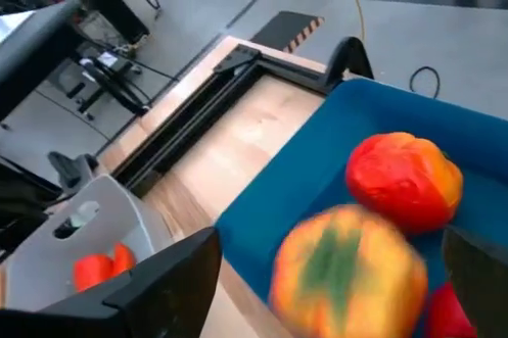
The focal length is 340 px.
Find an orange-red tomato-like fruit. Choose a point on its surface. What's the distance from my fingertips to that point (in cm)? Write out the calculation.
Where the fingertips would meet: pixel (335, 243), depth ≈ 10.9 cm
Orange-red tomato-like fruit: pixel (403, 179), depth ≈ 21.7 cm
Ahead = object depth − fingertip depth = 21.7 − 10.9 = 10.8 cm
Right of the fingertips ≈ 5.5 cm
Down from the fingertips ≈ -2.3 cm
Total distance = √(ahead² + right² + down²) = √(10.8² + 5.5² + (-2.3)²) = 12.3 cm
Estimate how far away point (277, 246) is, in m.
0.317
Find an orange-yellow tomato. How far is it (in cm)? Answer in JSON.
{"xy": [349, 287], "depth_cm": 18.5}
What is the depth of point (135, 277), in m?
0.070
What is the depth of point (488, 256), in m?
0.084
